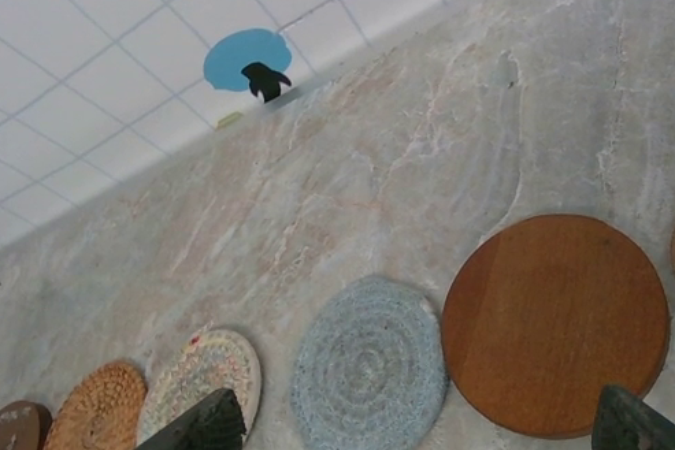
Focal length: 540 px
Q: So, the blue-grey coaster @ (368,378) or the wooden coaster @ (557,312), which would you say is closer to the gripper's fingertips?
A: wooden coaster
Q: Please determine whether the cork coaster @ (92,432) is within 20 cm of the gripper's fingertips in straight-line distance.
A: no
